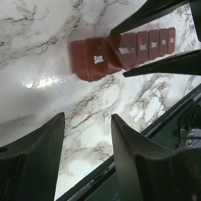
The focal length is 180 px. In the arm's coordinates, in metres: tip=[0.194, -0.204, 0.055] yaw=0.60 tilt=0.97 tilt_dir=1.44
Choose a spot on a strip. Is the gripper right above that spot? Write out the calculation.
Strip: pixel (98, 59)
Spot straight below the gripper: (58, 107)
Offset right in the picture ≈ 0.026 m
Offset up in the picture ≈ 0.047 m
Picture right, in the arm's axes = (cos(yaw), sin(yaw)) = (cos(0.60), sin(0.60)) = (0.825, 0.565)
Picture up, in the arm's axes = (-sin(yaw), cos(yaw)) = (-0.565, 0.825)
Move = offset right × picture right + offset up × picture up = 0.026 × (0.825, 0.565) + 0.047 × (-0.565, 0.825) = (-0.005, 0.053) m
New position = tip + move = (0.194, -0.204) + (-0.005, 0.053) = (0.189, -0.151) m
Distance to move = √((-0.005)² + 0.053²) = 0.053 m
Lined up (within 0.02 m)? 0.053 ≥ 0.02, so no
